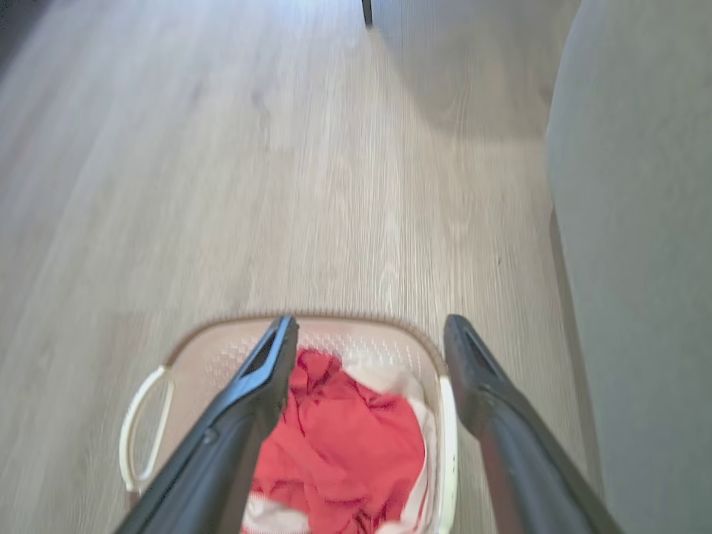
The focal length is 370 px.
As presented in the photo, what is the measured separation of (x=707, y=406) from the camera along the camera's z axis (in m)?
0.17

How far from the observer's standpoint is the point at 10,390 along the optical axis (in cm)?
63.1

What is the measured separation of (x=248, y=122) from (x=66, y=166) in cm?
50.1

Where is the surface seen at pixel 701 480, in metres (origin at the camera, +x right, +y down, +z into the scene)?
(0.174, 0.108, 0.171)

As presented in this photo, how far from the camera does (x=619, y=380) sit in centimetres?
25.0

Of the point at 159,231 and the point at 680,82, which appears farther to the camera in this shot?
the point at 159,231

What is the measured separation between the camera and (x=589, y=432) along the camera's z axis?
1.250 ft

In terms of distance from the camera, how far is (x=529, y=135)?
0.56 meters

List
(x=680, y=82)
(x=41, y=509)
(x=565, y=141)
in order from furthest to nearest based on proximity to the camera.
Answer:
(x=41, y=509) → (x=565, y=141) → (x=680, y=82)

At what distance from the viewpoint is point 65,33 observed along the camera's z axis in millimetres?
1235

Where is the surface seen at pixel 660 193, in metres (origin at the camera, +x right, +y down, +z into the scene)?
(0.172, -0.041, 0.196)

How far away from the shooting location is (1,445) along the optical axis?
1.921 feet

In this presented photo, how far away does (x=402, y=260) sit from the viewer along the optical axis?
53.0cm

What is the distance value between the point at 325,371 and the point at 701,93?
15.66 inches

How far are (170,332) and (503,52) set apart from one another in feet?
2.49

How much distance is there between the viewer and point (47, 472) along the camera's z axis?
0.54 meters

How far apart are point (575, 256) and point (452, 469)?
0.696 feet

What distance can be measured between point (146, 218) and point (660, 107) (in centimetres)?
79.0

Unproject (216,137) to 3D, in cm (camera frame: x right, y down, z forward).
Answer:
(-29.3, -27.3, 76.9)

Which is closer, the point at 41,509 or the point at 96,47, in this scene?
the point at 41,509

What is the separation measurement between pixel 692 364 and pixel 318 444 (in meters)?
0.32

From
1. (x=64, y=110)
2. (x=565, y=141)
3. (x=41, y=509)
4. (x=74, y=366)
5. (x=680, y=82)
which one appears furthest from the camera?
(x=64, y=110)

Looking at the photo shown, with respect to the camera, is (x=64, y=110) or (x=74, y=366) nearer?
(x=74, y=366)
